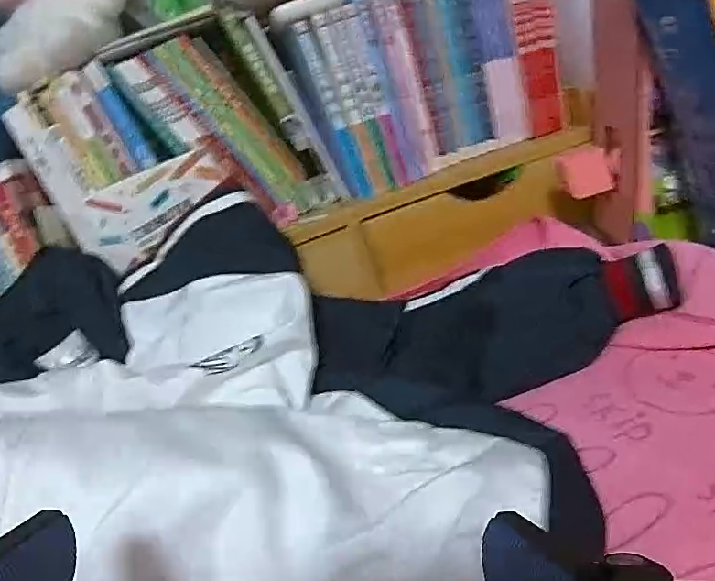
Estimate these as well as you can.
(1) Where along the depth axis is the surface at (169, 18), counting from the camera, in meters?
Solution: 0.561 m or so.
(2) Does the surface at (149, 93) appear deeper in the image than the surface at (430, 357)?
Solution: Yep
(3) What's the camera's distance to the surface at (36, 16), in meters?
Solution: About 0.533 m from the camera.
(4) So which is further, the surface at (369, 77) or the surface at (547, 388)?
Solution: The more distant is the surface at (369, 77).
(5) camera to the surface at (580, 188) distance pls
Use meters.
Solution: 0.497 m.
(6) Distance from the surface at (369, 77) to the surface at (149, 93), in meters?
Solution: Looks like 0.191 m.
